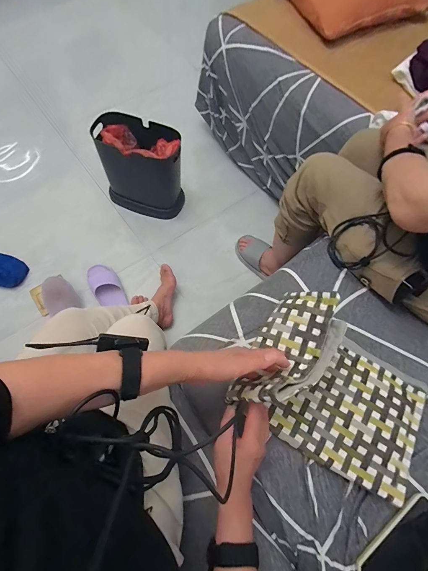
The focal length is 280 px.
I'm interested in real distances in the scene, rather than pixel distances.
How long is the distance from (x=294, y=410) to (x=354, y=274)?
1.055 ft

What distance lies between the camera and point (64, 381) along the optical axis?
27.9cm

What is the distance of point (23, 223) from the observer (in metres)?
1.400

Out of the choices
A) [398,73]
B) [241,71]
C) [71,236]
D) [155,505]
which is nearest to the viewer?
[155,505]

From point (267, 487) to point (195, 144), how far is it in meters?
1.381

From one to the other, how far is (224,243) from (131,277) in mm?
386

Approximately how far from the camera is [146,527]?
0.316 metres

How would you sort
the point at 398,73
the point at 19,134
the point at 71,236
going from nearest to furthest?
the point at 398,73, the point at 71,236, the point at 19,134

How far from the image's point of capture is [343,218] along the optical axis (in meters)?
0.664

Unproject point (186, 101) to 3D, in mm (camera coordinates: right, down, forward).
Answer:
(-155, -913, 1519)

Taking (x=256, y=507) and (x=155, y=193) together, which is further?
(x=155, y=193)

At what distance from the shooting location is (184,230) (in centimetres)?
116.8

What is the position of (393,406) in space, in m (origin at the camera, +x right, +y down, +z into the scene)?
(0.298, 0.207, 0.486)

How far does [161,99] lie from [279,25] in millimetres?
714

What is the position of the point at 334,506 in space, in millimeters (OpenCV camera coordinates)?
(190, 355, 439)

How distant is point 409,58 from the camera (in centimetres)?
92.1

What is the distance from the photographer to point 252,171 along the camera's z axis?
1.281 meters

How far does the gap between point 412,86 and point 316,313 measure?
2.797 feet

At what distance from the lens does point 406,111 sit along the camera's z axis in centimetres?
64.1

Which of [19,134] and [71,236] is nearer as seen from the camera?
[71,236]

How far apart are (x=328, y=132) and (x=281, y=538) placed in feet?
3.282

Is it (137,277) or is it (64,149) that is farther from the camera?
(64,149)

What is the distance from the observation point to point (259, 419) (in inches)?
16.36
